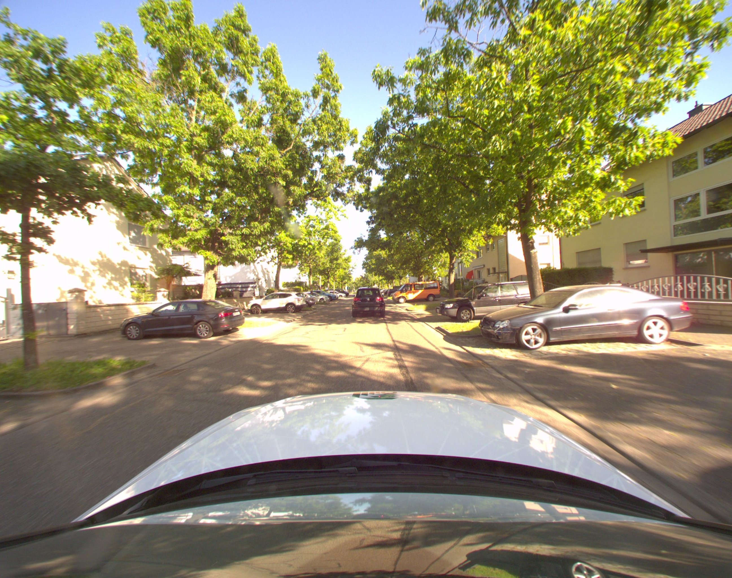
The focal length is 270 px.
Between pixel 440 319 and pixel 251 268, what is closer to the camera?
pixel 440 319

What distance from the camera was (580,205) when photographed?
8.54 m

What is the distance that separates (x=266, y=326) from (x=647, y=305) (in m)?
12.8

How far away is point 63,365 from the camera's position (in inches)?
222

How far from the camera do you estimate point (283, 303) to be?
66.8ft

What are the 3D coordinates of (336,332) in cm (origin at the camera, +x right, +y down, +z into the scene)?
(-123, 157, 972)

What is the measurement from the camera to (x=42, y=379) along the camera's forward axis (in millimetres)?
5013

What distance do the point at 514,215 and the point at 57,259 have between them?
65.2 ft

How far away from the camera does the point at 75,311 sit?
1045 cm

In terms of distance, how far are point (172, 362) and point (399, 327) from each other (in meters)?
7.24

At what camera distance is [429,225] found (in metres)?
16.2

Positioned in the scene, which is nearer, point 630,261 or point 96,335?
point 96,335

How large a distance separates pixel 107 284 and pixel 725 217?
30495 millimetres

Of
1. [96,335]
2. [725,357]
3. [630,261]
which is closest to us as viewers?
[725,357]

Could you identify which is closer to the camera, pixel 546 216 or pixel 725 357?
pixel 725 357

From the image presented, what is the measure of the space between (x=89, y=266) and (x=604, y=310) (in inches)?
821

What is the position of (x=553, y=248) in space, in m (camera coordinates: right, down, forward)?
(18.18, -3.87, 27.38)

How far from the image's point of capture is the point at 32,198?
18.3 ft

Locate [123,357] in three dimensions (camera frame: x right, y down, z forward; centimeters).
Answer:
(-590, 165, 653)

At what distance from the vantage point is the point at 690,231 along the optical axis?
12.5 meters

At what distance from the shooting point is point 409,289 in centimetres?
2930

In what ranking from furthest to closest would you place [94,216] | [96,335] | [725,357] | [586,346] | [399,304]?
[399,304] > [96,335] > [94,216] > [586,346] > [725,357]

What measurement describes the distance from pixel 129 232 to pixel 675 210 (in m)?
28.4
